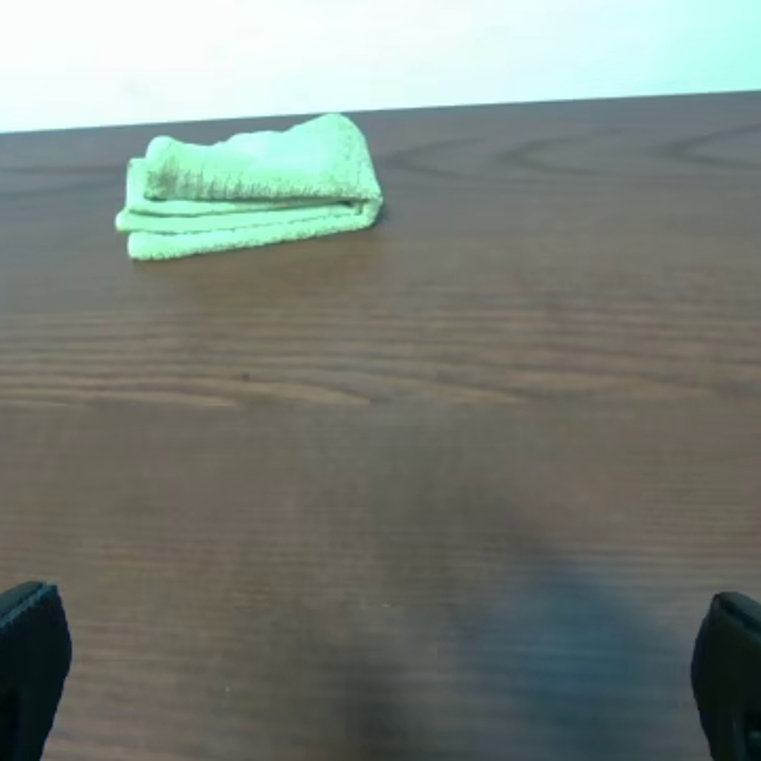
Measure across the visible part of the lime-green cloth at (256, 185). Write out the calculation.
Real size ~ 15.5 cm
Edge pixels: (124, 203), (374, 169)
Apparent size = sqrt((374 - 124)**2 + (203 - 169)**2) = 252 px
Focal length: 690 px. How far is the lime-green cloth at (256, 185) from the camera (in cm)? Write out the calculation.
Distance = focal length * real size / apparent size = 690 * 15.5 / 252 = 42.4 cm
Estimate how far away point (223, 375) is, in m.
0.346
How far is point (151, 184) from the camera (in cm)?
40.7
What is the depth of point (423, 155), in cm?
51.4
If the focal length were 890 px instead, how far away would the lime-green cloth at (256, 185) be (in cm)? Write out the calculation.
Distance = focal length * real size / apparent size = 890 * 15.5 / 252 = 54.7 cm
